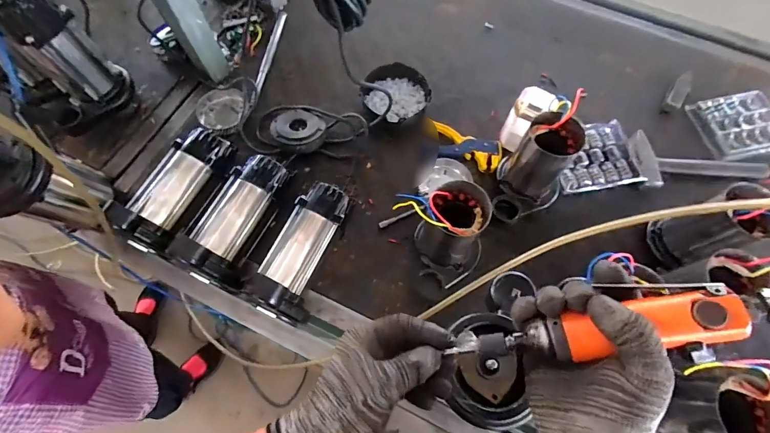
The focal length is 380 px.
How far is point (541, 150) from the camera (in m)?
0.640
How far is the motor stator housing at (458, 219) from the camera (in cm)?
63.8
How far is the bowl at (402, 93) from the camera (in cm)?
81.8
